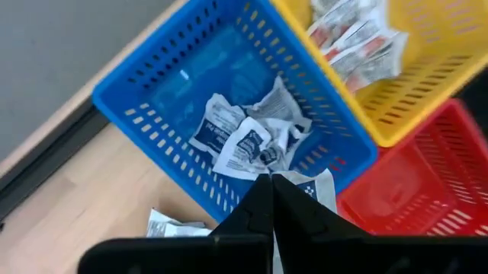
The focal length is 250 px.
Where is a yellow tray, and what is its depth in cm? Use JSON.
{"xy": [444, 23], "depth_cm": 18.4}
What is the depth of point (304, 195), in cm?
8.2
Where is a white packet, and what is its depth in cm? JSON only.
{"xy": [224, 116], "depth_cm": 19.2}
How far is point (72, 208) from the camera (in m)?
0.20
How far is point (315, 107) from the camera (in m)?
0.18
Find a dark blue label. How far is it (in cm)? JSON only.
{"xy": [210, 136], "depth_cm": 19.6}
